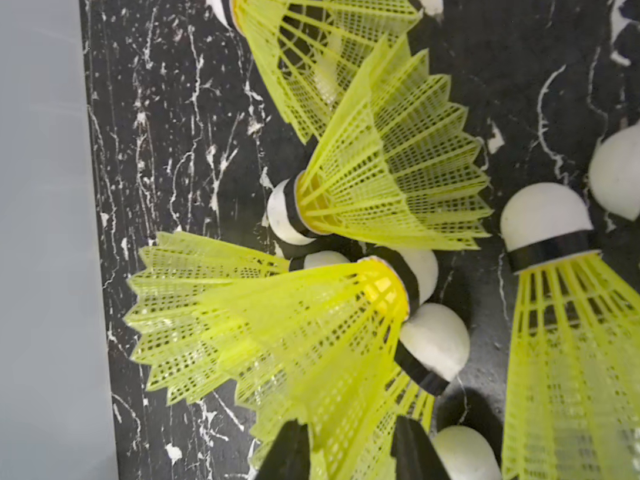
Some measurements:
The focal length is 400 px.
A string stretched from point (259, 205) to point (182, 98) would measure six centimetres.
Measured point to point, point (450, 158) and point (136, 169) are sixteen centimetres apart.
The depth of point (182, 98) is twenty centimetres.
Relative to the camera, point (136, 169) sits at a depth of twenty-two centimetres.
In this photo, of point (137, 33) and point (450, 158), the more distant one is point (137, 33).
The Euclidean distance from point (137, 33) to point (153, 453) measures twenty-one centimetres.
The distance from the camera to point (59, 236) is twenty-one centimetres.
